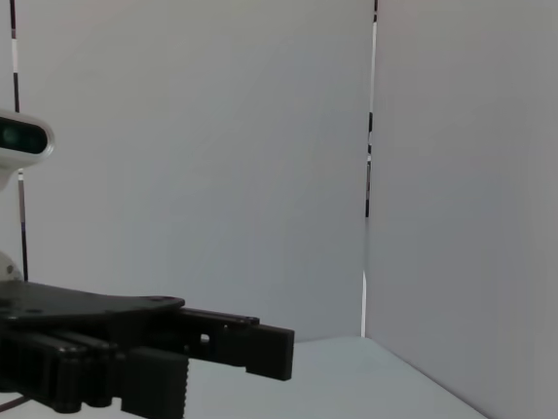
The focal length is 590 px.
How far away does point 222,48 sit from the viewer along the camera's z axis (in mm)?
681

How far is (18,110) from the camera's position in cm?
62.5

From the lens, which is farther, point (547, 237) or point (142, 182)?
point (142, 182)

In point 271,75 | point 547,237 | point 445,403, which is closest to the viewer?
point 547,237

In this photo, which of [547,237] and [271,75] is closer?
[547,237]

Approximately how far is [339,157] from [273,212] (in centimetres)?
11.2

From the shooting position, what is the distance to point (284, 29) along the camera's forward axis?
0.700 m

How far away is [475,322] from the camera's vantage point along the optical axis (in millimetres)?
589

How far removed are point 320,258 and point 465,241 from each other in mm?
220

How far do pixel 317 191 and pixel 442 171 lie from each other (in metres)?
0.177

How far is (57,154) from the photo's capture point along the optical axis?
644mm

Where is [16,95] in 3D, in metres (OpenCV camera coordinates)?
(-0.270, -0.118, 0.621)

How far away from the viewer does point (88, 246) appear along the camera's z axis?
0.672 meters

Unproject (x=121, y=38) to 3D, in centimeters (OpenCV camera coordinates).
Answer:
(-16.9, -18.3, 64.3)

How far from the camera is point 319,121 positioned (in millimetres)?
736

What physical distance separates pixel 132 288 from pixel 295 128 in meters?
0.273

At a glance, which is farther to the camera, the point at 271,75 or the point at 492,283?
the point at 271,75

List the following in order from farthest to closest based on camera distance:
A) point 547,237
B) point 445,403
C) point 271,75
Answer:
point 271,75 → point 445,403 → point 547,237

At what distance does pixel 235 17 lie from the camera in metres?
0.679

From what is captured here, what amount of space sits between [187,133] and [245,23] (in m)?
0.143

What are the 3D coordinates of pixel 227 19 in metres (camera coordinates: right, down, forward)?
(-0.058, -0.217, 0.676)

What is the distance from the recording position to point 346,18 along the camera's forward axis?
2.370 ft

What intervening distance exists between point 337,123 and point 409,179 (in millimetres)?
123
